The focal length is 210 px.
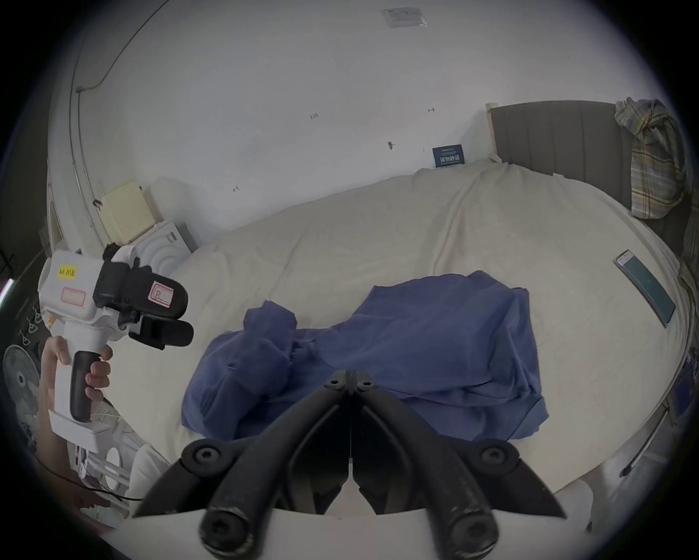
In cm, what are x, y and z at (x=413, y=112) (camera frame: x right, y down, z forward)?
(33.4, -87.7, 82.2)

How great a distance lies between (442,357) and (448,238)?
0.261m

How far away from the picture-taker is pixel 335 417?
0.071m

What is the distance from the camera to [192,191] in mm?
1156

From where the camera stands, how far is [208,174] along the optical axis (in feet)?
3.565

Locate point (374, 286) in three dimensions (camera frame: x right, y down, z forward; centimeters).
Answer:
(3.6, 0.8, 29.5)

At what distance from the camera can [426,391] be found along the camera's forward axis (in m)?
0.136

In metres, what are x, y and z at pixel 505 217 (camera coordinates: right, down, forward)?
(0.323, -0.131, 0.338)

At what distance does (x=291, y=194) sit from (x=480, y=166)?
3.388 feet

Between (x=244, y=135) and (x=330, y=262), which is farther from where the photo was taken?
(x=244, y=135)

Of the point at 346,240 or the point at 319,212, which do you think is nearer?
the point at 346,240

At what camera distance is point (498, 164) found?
27.45 inches

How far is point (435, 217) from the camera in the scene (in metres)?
0.427

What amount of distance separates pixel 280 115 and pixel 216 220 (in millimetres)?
865

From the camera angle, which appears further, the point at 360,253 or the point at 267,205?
the point at 267,205

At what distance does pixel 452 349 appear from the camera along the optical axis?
15.1 cm

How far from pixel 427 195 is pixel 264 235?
1.994 feet

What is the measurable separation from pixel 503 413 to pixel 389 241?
0.353 metres

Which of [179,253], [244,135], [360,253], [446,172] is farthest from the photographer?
[179,253]

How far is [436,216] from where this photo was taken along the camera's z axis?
43.0 cm

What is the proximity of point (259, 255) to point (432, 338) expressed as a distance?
559 mm

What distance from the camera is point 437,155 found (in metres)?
0.940

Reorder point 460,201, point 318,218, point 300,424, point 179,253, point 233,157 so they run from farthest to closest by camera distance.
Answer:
point 179,253
point 233,157
point 318,218
point 460,201
point 300,424
